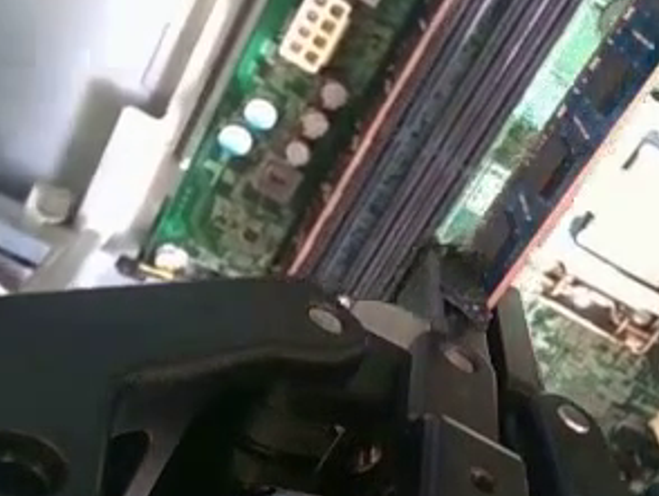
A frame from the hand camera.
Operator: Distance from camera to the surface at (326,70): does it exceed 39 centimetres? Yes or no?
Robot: No.
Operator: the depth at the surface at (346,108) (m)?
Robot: 0.239 metres.
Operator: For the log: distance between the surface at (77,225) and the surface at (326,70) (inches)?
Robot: 3.4 inches.
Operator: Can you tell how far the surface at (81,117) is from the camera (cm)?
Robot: 26.6 centimetres.
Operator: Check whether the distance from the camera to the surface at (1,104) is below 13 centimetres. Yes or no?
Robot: No.
